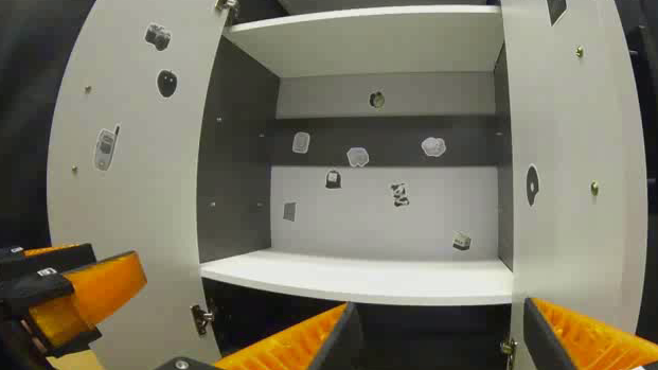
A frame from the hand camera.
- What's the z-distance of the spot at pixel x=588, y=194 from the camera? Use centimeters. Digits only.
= 15.7
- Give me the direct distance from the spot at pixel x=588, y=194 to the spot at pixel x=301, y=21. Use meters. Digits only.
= 0.505
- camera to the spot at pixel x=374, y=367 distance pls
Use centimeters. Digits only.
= 50.9
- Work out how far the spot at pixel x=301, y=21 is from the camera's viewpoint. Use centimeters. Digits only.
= 49.7
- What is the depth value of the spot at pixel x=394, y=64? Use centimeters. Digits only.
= 67.1
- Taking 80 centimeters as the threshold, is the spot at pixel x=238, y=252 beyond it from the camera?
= no
